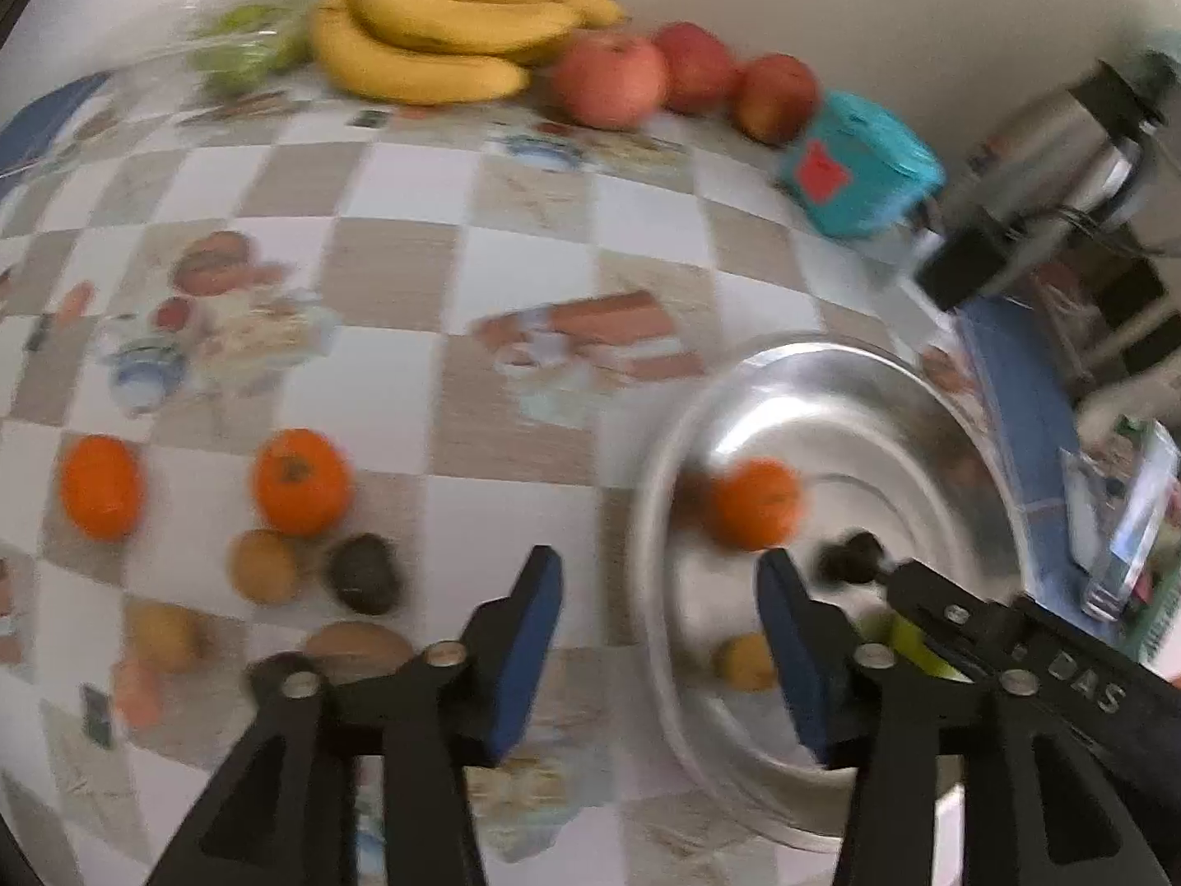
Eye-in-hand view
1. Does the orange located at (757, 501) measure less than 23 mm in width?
no
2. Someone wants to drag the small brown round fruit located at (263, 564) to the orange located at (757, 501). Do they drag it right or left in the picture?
right
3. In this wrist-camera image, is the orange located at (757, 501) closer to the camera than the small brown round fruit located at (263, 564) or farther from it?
farther
